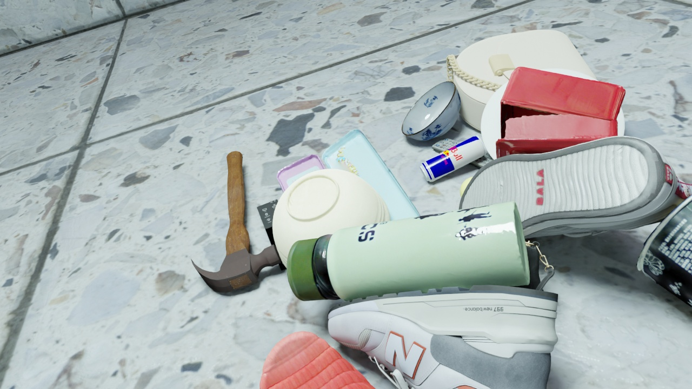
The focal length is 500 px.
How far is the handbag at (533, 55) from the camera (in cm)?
83.1
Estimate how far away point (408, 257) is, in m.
0.446
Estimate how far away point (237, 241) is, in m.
0.732
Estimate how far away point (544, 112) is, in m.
0.692
